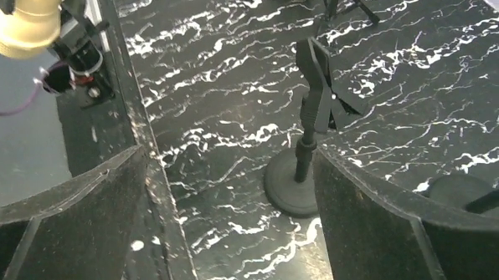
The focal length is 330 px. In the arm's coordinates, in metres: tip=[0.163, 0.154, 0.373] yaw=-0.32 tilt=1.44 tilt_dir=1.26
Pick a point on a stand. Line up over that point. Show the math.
Stand: pixel (330, 107)
Spot straight below the gripper: (255, 265)
Error right in the image ≈ 0.072 m
Error up in the image ≈ 0.081 m
Image right, in the arm's axes = (cos(yaw), sin(yaw)) = (cos(-0.32), sin(-0.32)) = (0.949, -0.315)
Image up, in the arm's axes = (-sin(yaw), cos(yaw)) = (0.315, 0.949)
Move = error right · image right + error up · image up = 0.072 · (0.949, -0.315) + 0.081 · (0.315, 0.949) = (0.094, 0.054) m
New position = tip + move = (0.163, 0.154) + (0.094, 0.054) = (0.257, 0.208) m
Distance to move = √(0.094² + 0.054²) = 0.108 m
Lined up to begin with (within 0.02 m)? 0.108 ≥ 0.02, so no
